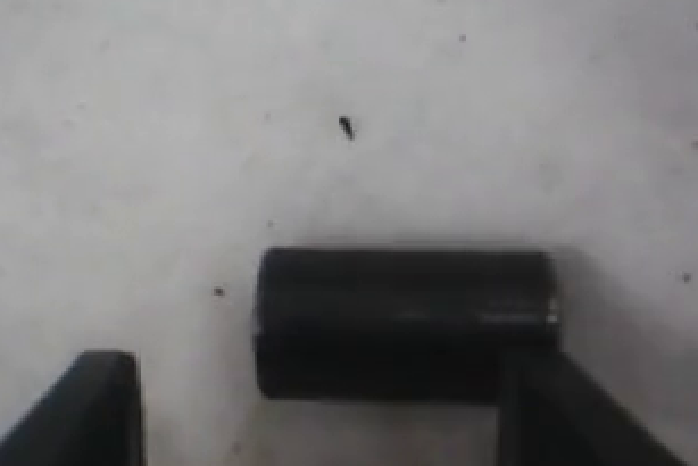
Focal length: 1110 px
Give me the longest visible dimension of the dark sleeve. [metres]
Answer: around 0.033 metres
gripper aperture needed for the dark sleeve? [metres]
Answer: around 0.017 metres
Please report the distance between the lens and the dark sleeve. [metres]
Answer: around 0.122 metres
